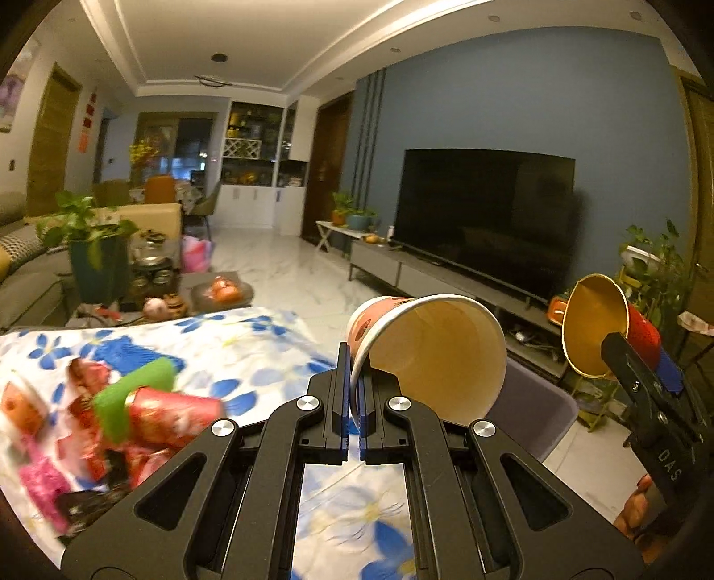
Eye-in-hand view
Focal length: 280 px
How far does the camera sit from pixel [542, 436]?
27.8 cm.
Compute the depth of pixel [462, 396] in camera coordinates.
12.5 cm.
Taking 90 cm as the threshold, is pixel [269, 315] beyond it from the camera?
No.
Depth check: is pixel [448, 351] in front of pixel [422, 129] from the camera's point of view?
Yes.
I'd like to know which is nearer the camera: pixel [312, 251] or pixel [564, 177].
Pixel [564, 177].
What distance is there between pixel [422, 129] and pixel [542, 436]?
247.9 cm.
